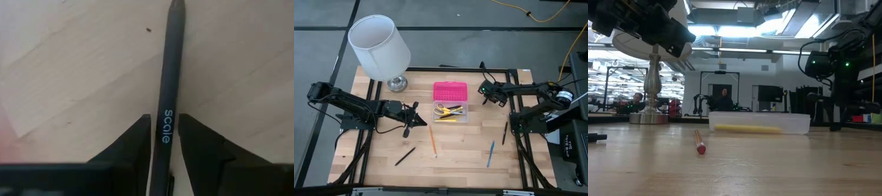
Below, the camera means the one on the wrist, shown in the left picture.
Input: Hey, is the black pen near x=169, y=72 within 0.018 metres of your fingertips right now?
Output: no
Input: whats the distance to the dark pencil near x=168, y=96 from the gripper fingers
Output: That's about 1.8 centimetres.
